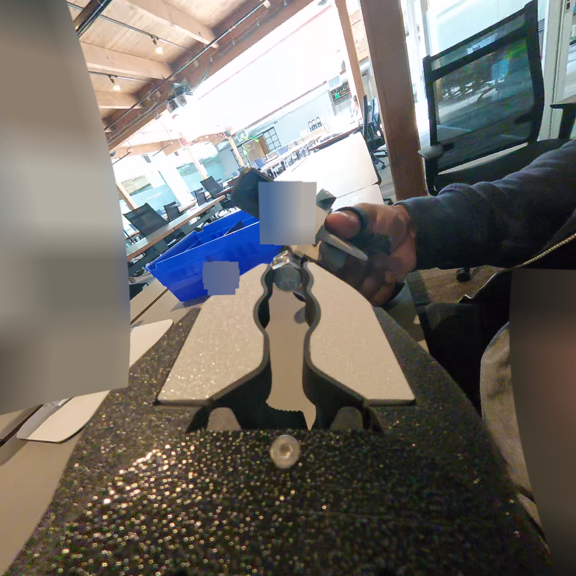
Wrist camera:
Let me know the depth of the spot at 501,230.
A: 243mm
B: 35mm
C: 128mm
D: 67mm
A: 243mm
Looking at this photo, what's the depth of the spot at 418,47?
A: 3817mm
B: 11172mm
C: 19112mm
D: 6531mm
A: 3817mm
I'd like to know the distance between the spot at 418,47 and the spot at 501,230.
A: 1277mm
B: 5488mm
C: 2647mm
B: 5488mm
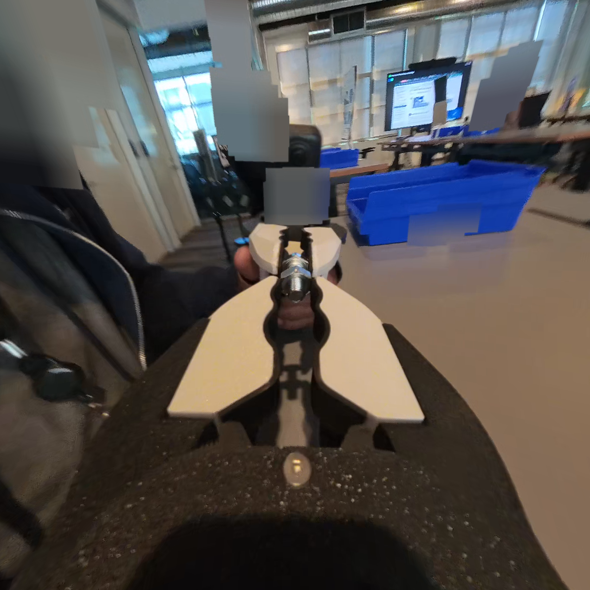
Let me know the depth of the spot at 150,415.
A: 35mm
B: 62mm
B: 62mm
Looking at this photo, what's the depth of the spot at 400,304?
A: 317mm
B: 141mm
C: 211mm
A: 317mm
I'd like to know the distance between the spot at 215,297 and the spot at 99,352.
A: 26mm
B: 137mm
C: 79mm
D: 45mm
B: 137mm
